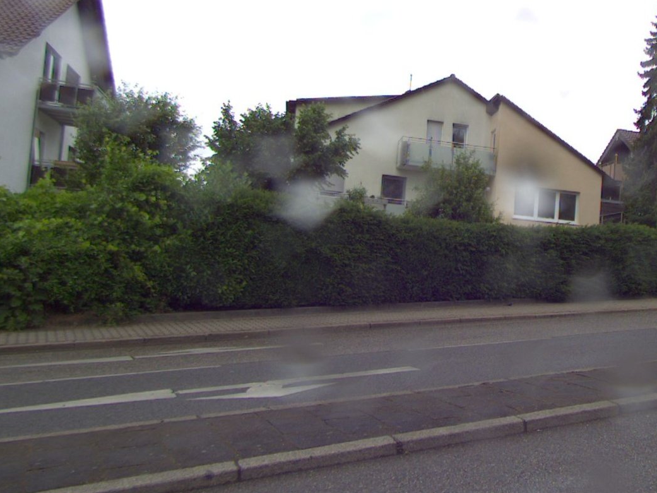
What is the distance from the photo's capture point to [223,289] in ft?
45.9

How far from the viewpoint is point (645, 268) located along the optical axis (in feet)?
63.1

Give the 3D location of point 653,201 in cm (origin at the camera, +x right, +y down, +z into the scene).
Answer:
(1615, -218, 2893)

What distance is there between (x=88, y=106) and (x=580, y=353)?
13369mm

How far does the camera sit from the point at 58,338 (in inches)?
438

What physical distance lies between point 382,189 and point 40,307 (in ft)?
60.5

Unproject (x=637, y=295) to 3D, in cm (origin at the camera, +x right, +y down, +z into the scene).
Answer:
(982, 150, 1859)

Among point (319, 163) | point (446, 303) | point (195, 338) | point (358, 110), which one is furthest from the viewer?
point (358, 110)

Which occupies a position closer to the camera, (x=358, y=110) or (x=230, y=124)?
(x=230, y=124)

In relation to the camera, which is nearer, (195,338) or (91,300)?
(195,338)

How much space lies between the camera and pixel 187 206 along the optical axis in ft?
45.7

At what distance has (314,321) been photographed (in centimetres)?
1288

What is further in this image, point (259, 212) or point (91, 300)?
point (259, 212)

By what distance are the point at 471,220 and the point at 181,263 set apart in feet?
25.8

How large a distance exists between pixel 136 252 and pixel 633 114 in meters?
27.9

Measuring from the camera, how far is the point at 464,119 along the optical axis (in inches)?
1151

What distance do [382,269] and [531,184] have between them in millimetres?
15199

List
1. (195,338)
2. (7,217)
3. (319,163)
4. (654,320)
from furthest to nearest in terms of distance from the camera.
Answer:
(319,163) > (7,217) > (654,320) > (195,338)

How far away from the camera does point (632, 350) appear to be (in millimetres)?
8638

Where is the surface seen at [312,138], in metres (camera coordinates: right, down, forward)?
(-0.57, -3.95, 24.02)

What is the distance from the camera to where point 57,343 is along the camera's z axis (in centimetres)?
1111

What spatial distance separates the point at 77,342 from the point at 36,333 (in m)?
0.82

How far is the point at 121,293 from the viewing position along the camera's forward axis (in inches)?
527
